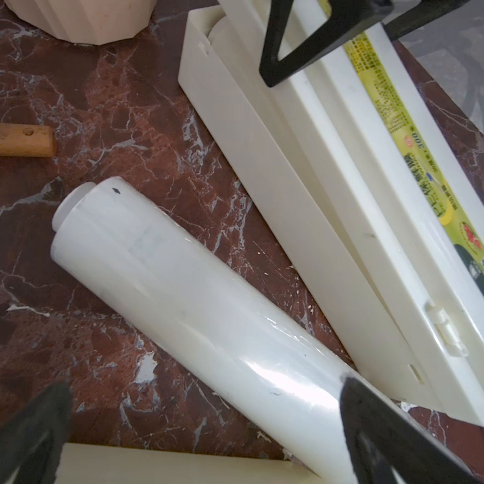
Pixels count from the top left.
### If the jaws kept going straight ahead, would they pass within 4 centimetres of the roll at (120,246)?
No.

### Along the tool's pointing axis, how far past the tip is the roll? Report lengths in cm. Number only.
7.6

